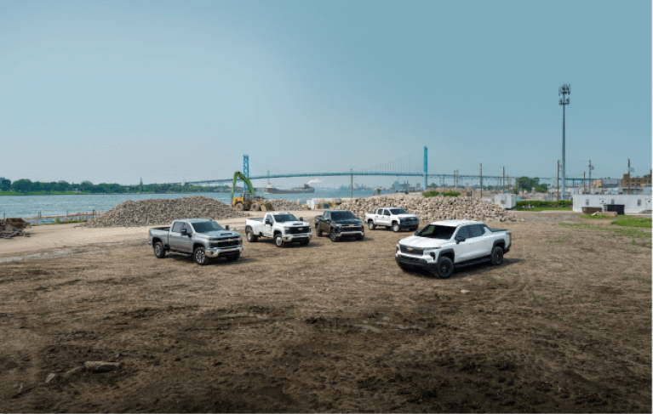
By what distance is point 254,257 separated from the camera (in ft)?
57.0

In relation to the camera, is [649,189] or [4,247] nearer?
[4,247]

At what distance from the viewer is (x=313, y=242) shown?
22.6m

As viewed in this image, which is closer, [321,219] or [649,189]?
[321,219]

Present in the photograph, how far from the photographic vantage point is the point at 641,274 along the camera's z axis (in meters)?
12.5

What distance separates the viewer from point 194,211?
147ft

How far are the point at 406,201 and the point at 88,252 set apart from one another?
32.7 metres

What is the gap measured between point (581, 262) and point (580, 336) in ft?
30.5

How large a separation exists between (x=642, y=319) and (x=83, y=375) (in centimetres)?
1138

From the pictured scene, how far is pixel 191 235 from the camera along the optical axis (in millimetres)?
15688

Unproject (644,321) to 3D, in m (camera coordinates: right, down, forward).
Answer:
(7.08, 2.56, 8.01)

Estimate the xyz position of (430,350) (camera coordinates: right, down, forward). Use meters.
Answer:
(1.94, 2.68, 6.71)

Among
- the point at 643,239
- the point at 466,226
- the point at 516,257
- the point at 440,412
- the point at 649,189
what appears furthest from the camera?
the point at 649,189

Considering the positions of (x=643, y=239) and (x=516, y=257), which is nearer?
(x=516, y=257)

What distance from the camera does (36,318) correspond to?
873 centimetres

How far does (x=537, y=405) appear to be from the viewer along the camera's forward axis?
493cm

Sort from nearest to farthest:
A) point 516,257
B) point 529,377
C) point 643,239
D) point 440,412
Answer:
point 440,412 → point 529,377 → point 516,257 → point 643,239

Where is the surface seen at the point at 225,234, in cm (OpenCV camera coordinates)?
(-443, 119, 1575)

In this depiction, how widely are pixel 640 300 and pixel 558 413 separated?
7196mm

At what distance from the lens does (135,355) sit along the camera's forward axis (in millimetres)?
6613

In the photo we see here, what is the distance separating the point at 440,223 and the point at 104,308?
1127 cm

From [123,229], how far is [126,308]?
92.1 ft

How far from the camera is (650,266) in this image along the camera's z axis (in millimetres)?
13805
